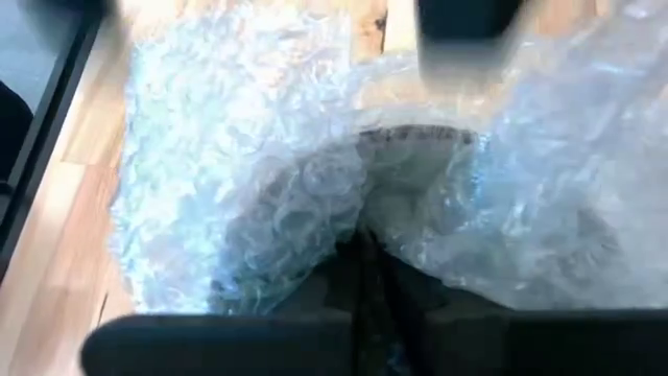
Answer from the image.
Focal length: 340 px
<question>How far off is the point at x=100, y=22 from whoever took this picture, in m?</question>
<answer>0.196 metres</answer>
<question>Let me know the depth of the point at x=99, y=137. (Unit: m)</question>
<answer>0.177 metres</answer>
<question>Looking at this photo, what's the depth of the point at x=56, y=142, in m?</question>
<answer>0.176 metres</answer>
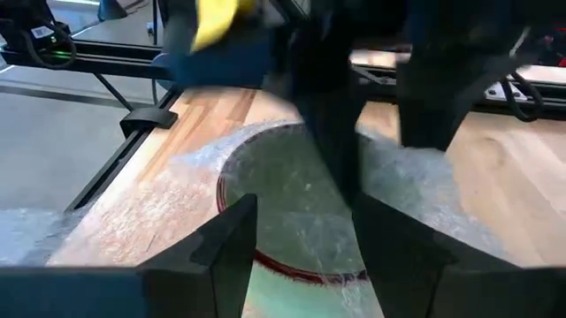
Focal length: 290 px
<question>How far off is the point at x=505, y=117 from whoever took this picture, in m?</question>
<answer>0.361 metres</answer>
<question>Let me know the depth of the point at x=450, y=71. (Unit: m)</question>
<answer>0.131 metres</answer>
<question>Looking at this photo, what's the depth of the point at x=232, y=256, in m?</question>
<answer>0.069 metres</answer>
